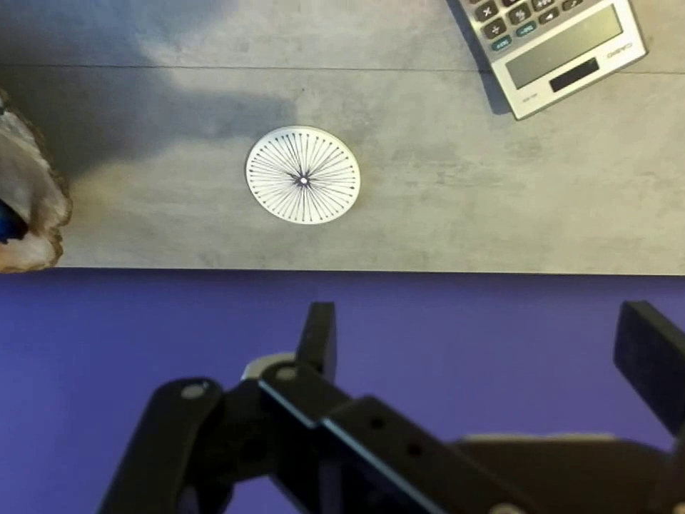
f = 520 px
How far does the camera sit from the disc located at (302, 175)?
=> 480 millimeters.
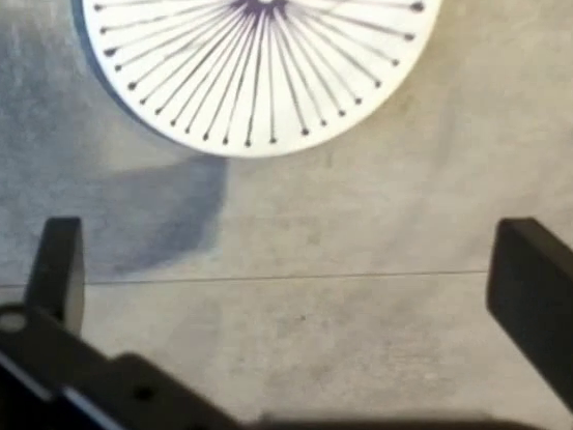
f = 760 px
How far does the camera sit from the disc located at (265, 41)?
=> 225 millimeters.
